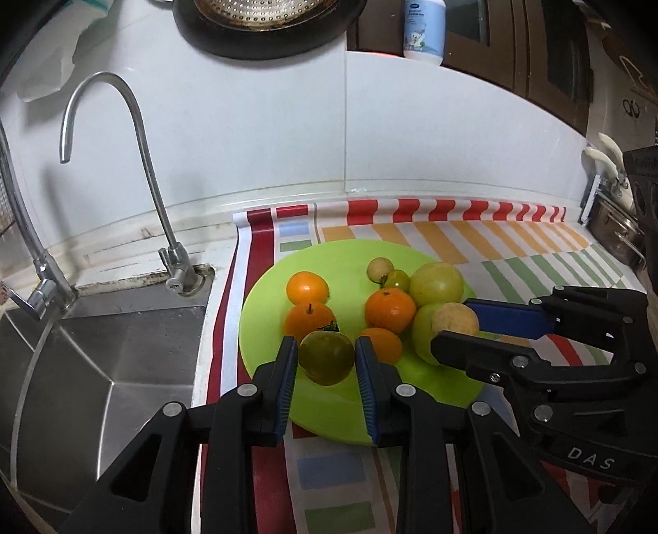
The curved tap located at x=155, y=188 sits 200 mm from the camera.
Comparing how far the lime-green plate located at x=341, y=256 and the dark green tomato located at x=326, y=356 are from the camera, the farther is the lime-green plate.
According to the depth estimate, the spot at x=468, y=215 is 374 mm from the camera.
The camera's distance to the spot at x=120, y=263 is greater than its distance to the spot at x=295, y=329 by 131 mm.
